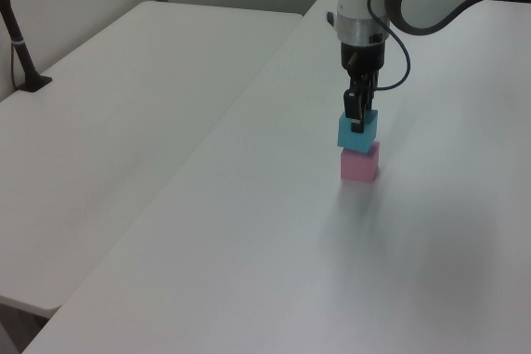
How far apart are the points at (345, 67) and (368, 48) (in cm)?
5.4
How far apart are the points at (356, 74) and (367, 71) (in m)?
0.020
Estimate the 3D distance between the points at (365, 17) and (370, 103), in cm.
20.8
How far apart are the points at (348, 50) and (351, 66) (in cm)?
2.9
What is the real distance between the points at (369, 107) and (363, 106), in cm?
6.8
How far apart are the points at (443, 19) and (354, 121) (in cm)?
28.0
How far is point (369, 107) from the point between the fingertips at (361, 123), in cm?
3.3
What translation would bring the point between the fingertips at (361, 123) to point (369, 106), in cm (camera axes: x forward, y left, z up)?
0.2, -1.6, 3.1
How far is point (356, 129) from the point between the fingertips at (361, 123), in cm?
3.9
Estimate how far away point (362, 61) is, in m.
0.943
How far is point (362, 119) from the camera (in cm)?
101.6
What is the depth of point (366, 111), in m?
1.073
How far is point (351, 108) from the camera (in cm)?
97.4
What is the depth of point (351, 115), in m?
0.991
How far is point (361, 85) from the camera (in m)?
0.967
